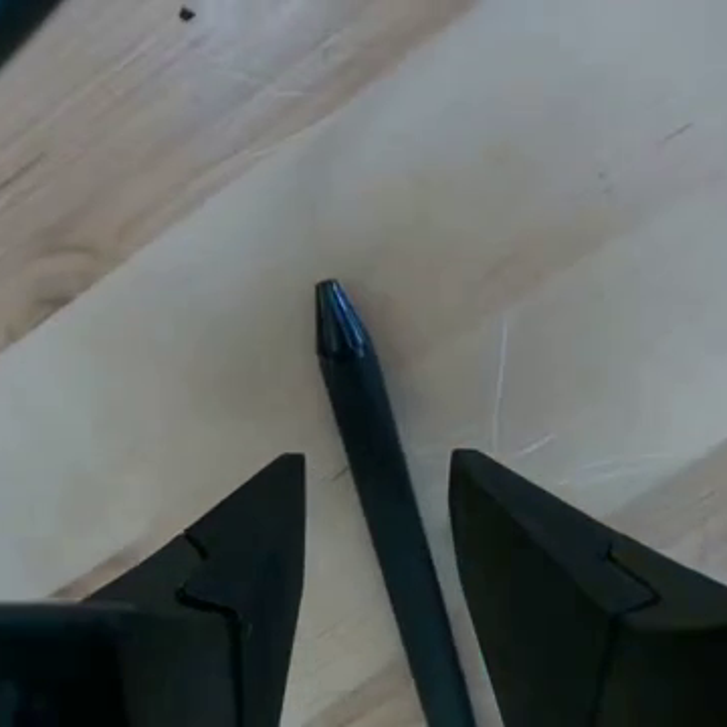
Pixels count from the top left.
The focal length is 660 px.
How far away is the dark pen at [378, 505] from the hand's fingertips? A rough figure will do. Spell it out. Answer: One centimetre.
